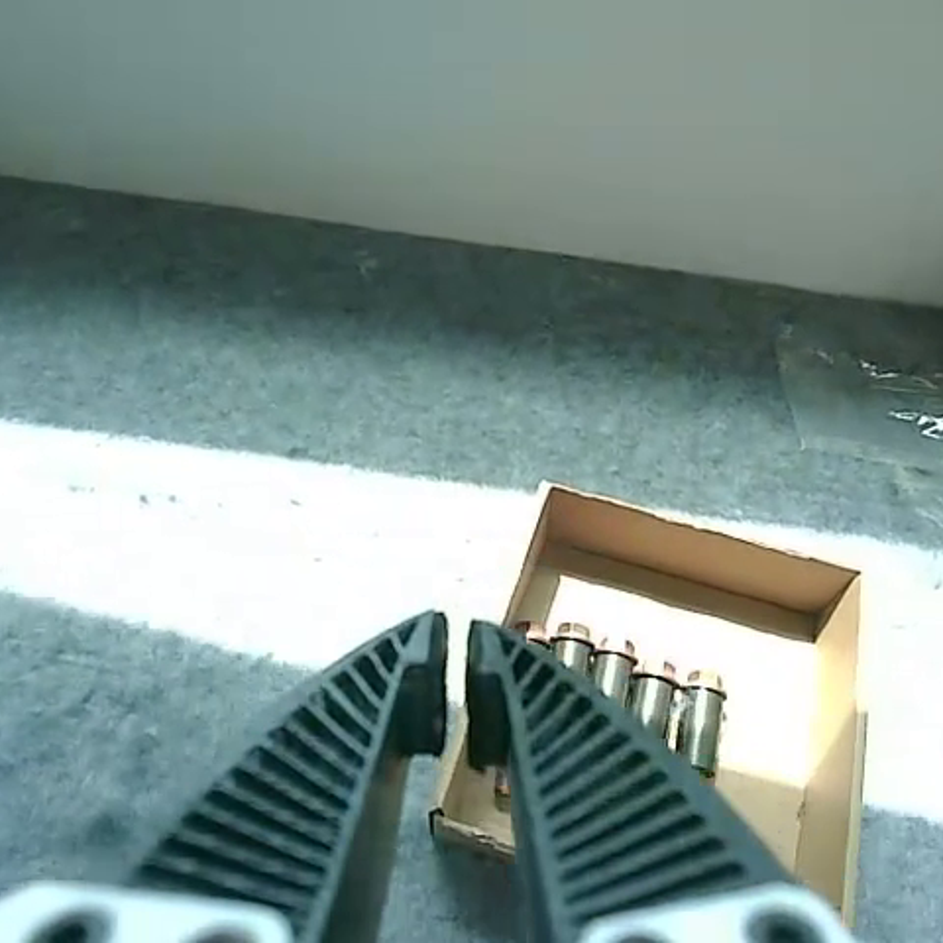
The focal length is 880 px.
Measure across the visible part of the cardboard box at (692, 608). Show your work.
Real size ≈ 16.7 cm
Edges: (552, 486), (863, 756)
Size in pixels = √((863 - 552)² + (756 - 486)²) = 412 px
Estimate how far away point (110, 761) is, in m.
0.362
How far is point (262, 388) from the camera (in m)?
0.477
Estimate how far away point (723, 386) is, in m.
0.510
